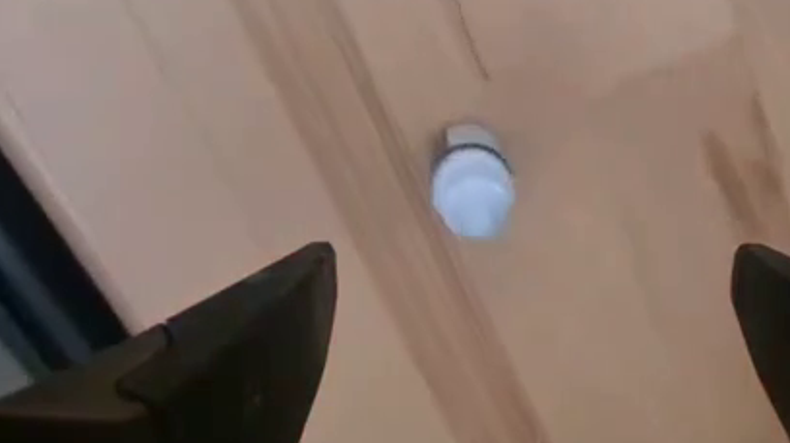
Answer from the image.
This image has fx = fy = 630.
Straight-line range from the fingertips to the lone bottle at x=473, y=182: 5 centimetres.
